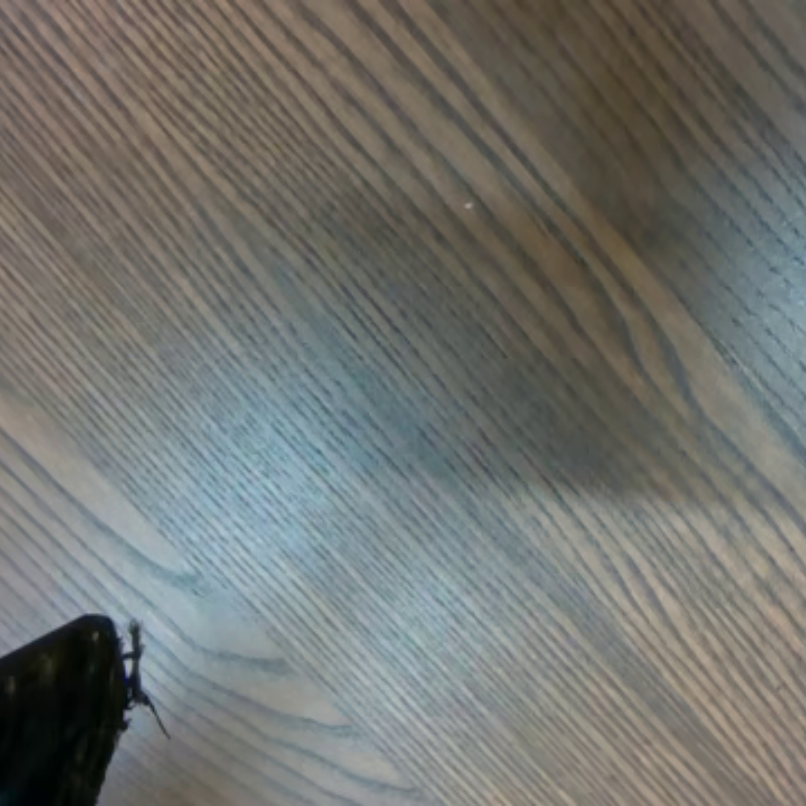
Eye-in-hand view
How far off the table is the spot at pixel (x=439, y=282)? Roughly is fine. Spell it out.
Zero inches

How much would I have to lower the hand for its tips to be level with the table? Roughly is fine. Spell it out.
Four inches

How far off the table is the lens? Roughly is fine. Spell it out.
Seven inches

